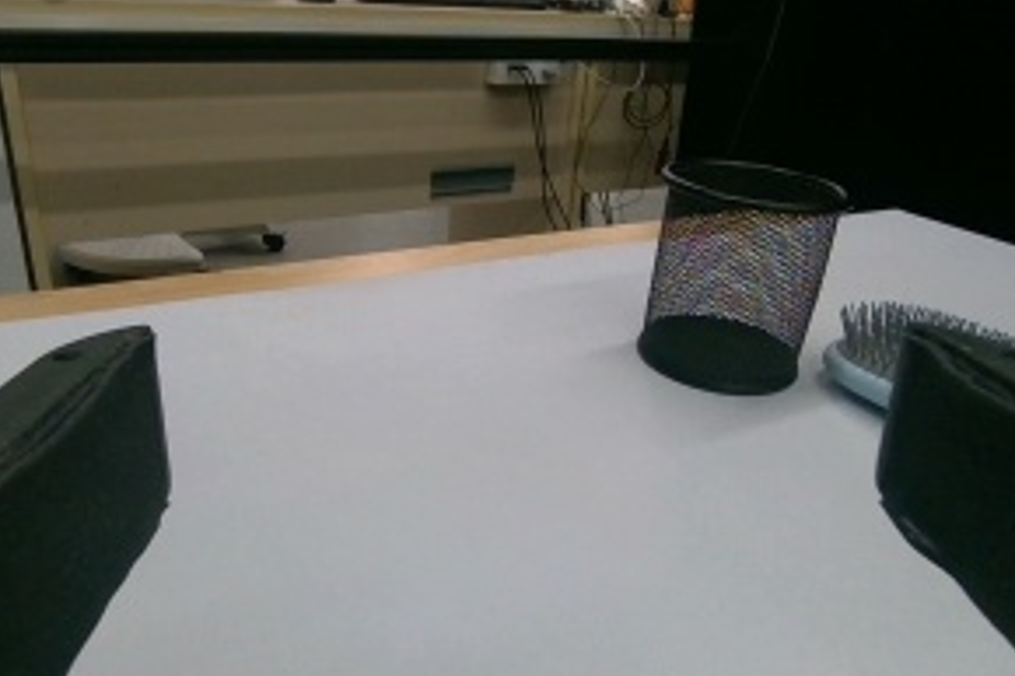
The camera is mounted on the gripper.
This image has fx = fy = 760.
The gripper's maximum opening is 48mm. Is the cup @ 750,225 narrow enough to go between the fingers? Format: JSON
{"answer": false}
In the image, to move the brush @ 862,355 to the cup @ 750,225, is the direction down or up? Format: JSON
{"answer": "up"}
Say right or left: which way should the cup @ 750,225 move to be centred horizontally in this photo? Format: JSON
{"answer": "left"}
